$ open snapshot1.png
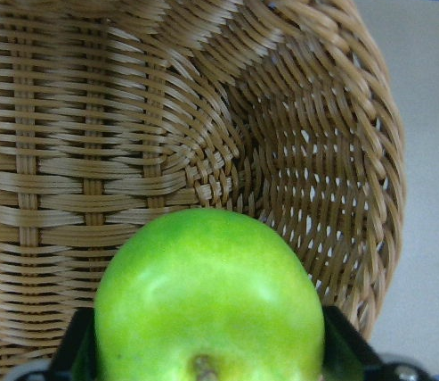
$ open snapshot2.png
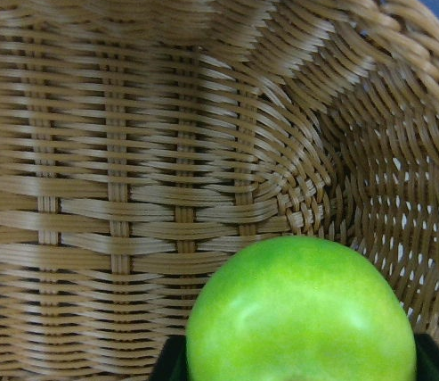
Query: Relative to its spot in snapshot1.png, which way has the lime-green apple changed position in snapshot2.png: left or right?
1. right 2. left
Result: 1
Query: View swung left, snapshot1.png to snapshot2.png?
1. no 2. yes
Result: 2
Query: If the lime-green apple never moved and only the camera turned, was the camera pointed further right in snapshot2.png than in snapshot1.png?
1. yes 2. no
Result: 2
